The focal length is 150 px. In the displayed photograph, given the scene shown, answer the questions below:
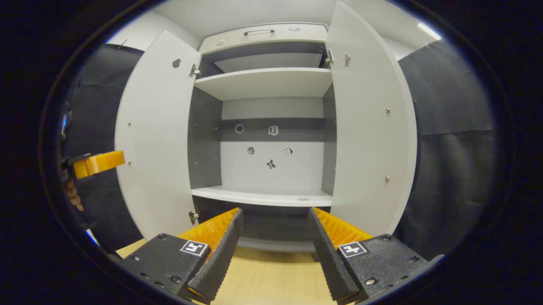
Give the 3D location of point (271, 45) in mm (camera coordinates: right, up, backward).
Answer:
(-3, 445, -402)

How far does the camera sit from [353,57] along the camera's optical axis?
0.622 ft

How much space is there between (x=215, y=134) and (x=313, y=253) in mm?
781

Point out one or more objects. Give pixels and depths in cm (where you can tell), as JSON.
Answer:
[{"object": "cabinet", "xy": [265, 33]}, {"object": "shelves", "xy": [265, 81], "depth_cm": 46.3}, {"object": "pale wooden floor", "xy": [265, 287]}]

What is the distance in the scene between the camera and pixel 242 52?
44.2 cm

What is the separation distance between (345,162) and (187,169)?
48.6 centimetres

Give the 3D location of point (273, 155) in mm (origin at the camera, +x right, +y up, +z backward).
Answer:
(7, -16, -687)

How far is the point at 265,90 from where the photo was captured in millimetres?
547

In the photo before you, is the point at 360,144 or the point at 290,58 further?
the point at 290,58

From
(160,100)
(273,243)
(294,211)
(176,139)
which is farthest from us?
(294,211)

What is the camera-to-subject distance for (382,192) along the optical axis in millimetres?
144

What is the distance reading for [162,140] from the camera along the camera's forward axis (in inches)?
13.37

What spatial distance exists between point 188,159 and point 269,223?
1.570 ft

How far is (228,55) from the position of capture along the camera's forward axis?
18.08 inches

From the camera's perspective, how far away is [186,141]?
17.16 inches

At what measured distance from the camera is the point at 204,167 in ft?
1.903

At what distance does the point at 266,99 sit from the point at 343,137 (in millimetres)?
465

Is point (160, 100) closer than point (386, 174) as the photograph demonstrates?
No
